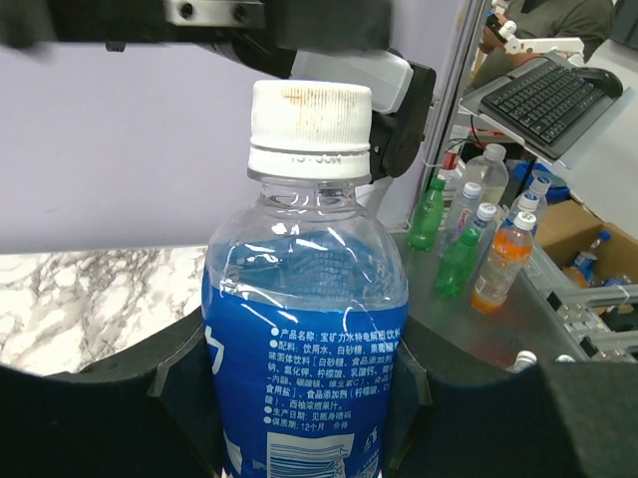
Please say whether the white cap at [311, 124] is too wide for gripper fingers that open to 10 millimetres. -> Yes
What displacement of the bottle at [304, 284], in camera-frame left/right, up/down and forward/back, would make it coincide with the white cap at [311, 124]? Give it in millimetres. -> Right by 2 millimetres, up by 36 millimetres, back by 3 millimetres
